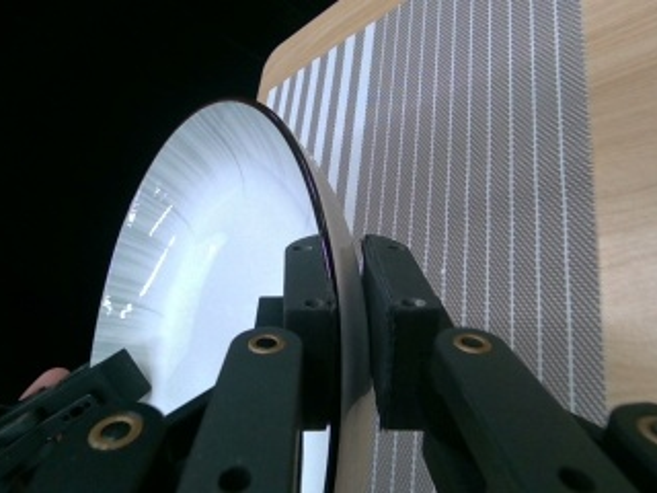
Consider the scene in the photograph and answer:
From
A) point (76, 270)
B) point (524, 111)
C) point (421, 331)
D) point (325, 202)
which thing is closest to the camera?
point (421, 331)

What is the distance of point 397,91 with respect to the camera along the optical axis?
330 millimetres

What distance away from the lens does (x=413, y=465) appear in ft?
0.761

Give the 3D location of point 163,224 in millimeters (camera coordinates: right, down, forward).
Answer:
(-78, -10, 205)

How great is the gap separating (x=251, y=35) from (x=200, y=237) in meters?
1.076

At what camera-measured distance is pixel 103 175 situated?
0.921 meters

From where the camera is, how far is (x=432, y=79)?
307 millimetres

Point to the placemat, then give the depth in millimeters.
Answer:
[477, 155], 261 millimeters

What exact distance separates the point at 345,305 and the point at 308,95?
366mm

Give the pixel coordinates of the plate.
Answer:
(212,255)

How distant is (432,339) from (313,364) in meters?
0.021

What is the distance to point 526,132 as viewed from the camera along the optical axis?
0.243 metres

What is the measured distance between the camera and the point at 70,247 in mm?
899

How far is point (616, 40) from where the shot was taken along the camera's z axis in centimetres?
22.3

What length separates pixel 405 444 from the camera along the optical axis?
0.239m

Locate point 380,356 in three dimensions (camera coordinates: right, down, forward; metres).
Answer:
(0.009, 0.020, 0.081)

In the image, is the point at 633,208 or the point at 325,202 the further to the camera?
the point at 633,208

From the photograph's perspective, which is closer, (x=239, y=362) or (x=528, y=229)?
(x=239, y=362)

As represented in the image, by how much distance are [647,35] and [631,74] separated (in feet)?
0.064
